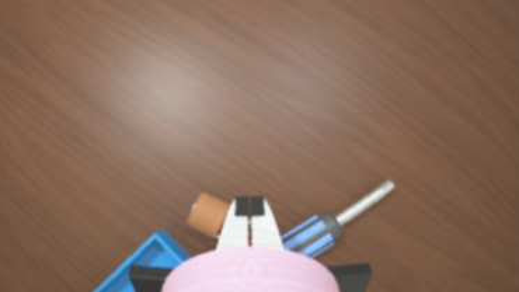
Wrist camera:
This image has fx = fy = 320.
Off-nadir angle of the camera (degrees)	7 degrees
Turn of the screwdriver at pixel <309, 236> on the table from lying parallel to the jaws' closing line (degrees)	30 degrees
